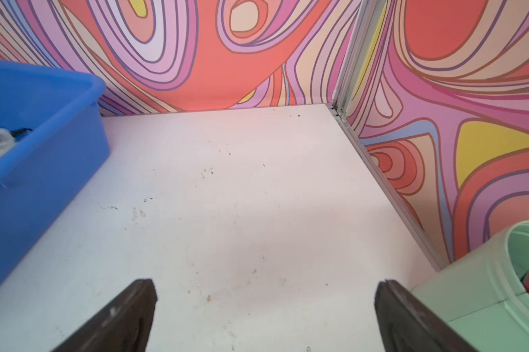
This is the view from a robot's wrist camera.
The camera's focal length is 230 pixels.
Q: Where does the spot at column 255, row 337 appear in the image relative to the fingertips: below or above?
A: Below.
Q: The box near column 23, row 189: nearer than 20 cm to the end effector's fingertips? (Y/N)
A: N.
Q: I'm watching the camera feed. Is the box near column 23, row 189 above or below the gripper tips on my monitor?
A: Above.
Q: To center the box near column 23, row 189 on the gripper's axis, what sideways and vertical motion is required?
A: Left: 29.2 cm and down: 5.9 cm.
